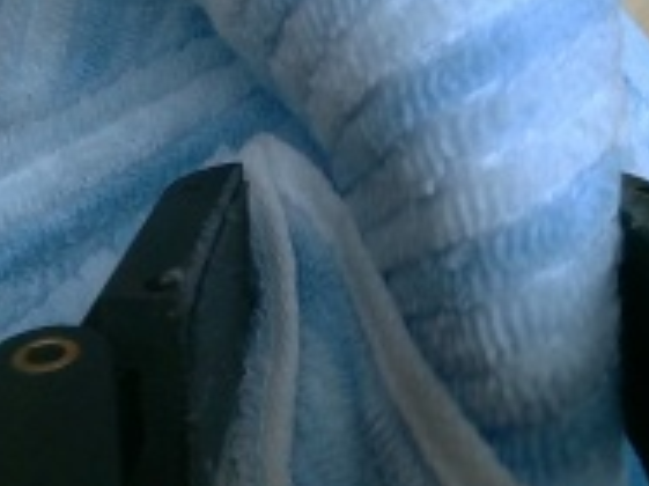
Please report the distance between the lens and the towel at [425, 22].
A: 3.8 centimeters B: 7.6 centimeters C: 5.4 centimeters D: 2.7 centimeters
B

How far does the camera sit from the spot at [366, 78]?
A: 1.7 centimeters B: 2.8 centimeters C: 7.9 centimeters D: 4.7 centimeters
C

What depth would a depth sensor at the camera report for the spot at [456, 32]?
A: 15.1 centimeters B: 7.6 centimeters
B

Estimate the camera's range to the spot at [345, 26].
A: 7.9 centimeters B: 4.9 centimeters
A

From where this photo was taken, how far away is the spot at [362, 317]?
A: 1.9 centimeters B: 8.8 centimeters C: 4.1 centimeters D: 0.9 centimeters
B

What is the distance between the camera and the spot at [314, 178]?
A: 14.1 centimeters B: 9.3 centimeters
B

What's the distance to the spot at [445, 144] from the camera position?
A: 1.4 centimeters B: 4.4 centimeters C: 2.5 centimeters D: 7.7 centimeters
D

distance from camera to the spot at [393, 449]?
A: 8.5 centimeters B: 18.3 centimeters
A

